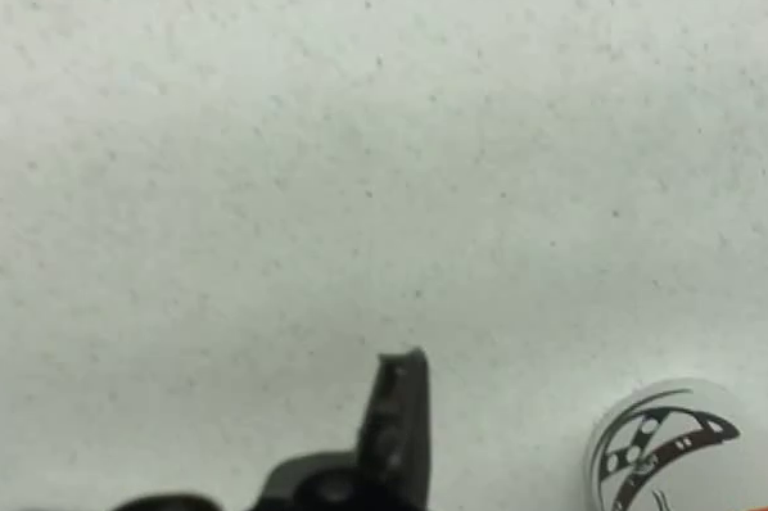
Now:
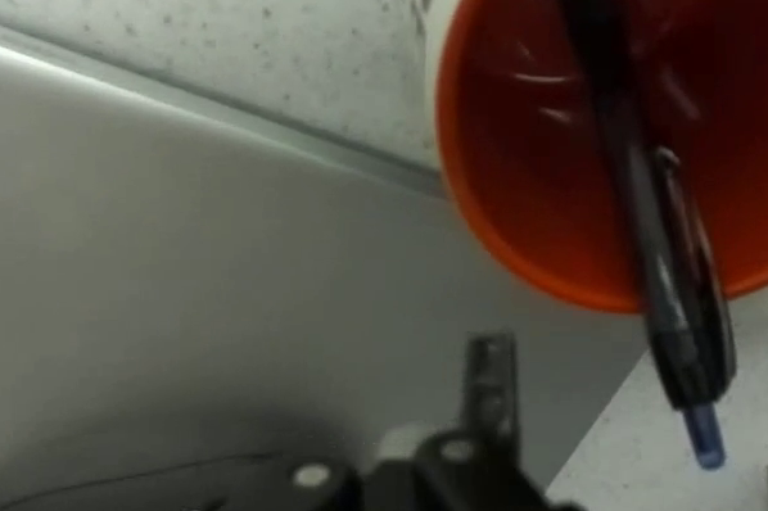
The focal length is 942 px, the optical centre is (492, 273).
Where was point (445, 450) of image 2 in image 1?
on the gripper
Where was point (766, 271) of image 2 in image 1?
out of view
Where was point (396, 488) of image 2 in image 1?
on the gripper
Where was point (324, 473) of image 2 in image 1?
on the gripper
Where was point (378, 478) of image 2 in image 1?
on the gripper
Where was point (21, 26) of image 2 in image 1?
out of view
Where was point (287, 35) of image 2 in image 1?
out of view
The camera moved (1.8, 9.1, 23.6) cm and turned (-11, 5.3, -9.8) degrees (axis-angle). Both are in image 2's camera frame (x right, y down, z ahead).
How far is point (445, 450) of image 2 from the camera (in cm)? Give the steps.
Same point in image 1: it moves with the camera, so can't triangulate
Depth ≈ 12.4 cm
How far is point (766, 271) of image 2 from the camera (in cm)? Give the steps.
Same point in image 1: out of view, so can't triangulate
Depth ≈ 16.5 cm
